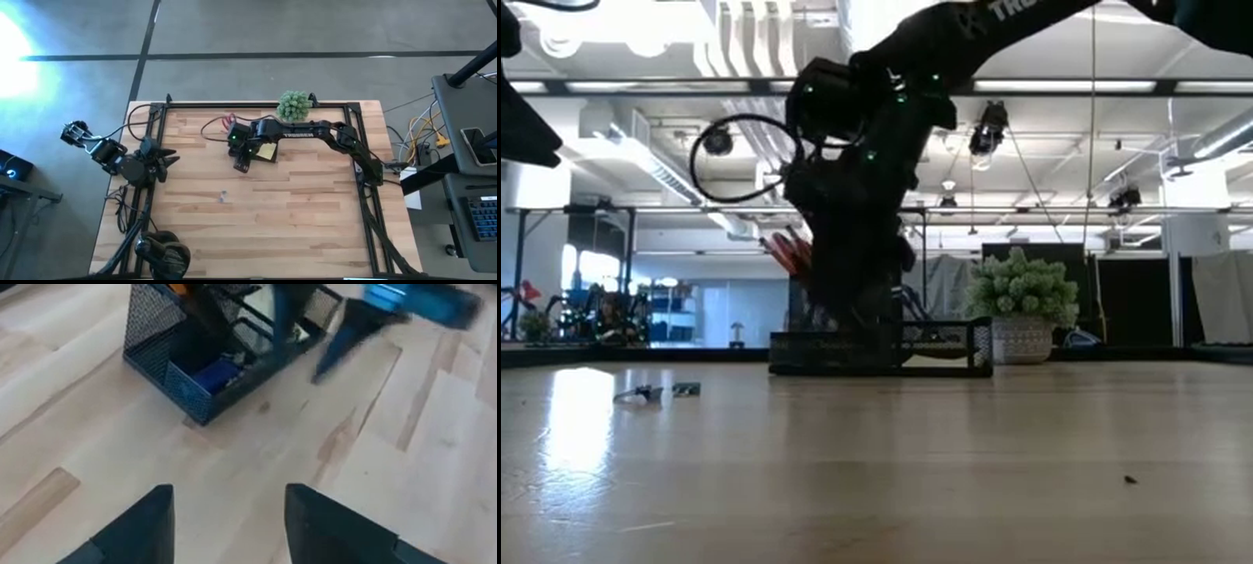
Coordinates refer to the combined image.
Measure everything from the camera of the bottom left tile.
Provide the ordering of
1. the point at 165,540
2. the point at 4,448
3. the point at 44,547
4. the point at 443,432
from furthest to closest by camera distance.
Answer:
the point at 443,432 → the point at 4,448 → the point at 44,547 → the point at 165,540

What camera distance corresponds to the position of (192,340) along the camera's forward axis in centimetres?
38.0

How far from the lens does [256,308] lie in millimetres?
425

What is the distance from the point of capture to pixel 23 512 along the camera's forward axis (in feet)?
0.887

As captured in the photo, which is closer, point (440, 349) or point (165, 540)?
point (165, 540)

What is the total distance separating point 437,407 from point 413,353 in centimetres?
7.1

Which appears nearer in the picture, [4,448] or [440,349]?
[4,448]

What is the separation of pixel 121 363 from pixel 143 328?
3.7cm

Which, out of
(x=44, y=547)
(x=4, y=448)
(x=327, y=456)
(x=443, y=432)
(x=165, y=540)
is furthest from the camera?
(x=443, y=432)

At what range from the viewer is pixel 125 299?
42.0 cm

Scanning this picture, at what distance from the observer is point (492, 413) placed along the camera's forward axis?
1.387 ft

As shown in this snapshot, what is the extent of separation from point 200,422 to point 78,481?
0.106 meters

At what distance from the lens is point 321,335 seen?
0.444 meters

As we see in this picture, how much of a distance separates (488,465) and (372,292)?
19.0 centimetres

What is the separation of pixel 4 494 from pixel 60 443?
55 mm

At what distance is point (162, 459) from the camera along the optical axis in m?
0.319

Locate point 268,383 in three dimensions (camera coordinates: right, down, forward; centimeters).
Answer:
(1.6, -3.5, 38.9)

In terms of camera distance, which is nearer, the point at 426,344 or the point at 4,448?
the point at 4,448

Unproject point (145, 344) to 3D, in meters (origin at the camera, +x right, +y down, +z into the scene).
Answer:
(-0.092, -0.070, 0.374)

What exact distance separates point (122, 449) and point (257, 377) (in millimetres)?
133

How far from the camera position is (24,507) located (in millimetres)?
272

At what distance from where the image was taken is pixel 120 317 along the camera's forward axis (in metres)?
0.403

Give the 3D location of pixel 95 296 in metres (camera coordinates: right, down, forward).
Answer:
(-0.152, -0.126, 0.414)
